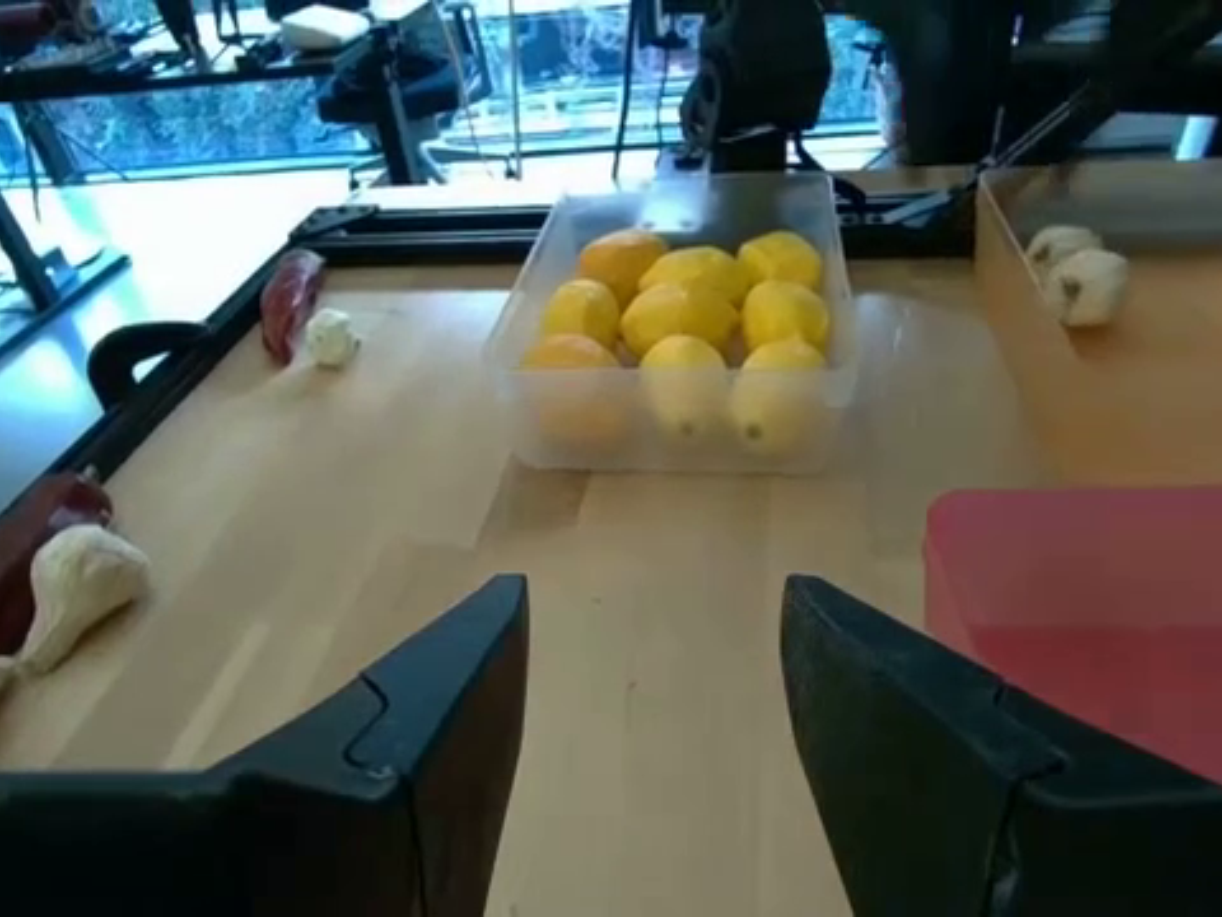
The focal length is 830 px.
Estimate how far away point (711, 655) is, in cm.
34.0
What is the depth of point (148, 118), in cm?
343.7
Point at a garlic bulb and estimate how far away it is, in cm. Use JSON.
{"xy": [90, 569], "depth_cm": 37.2}
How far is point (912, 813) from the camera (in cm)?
7.2
